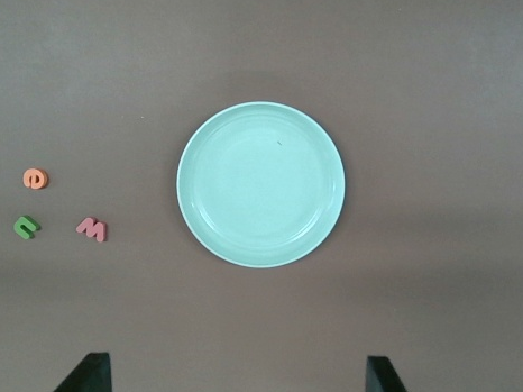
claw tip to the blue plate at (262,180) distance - 15 in
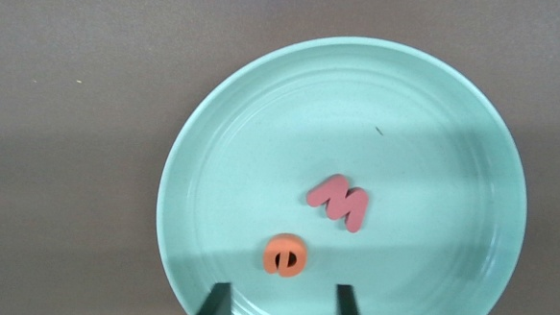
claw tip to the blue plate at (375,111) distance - 4 in
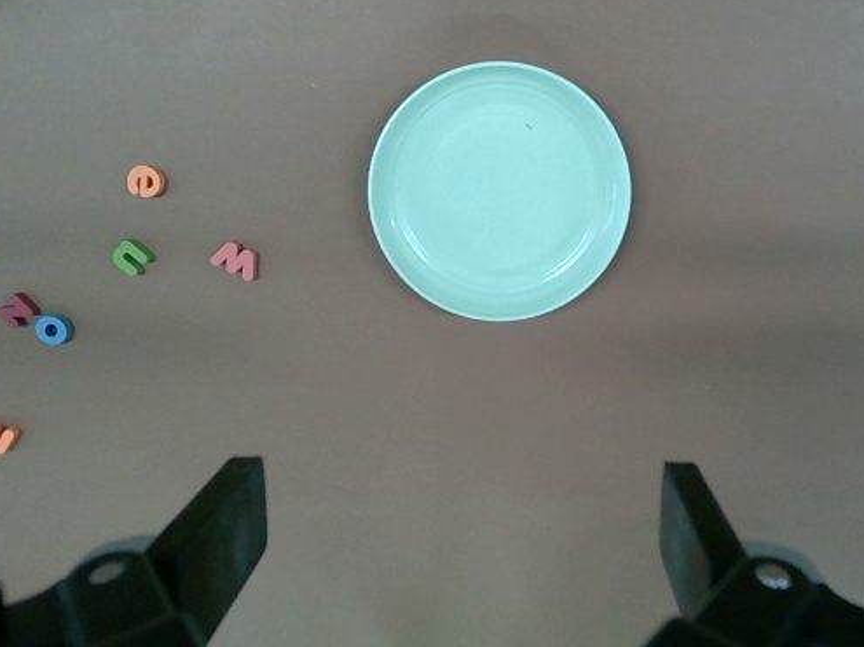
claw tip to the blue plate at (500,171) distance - 15 in
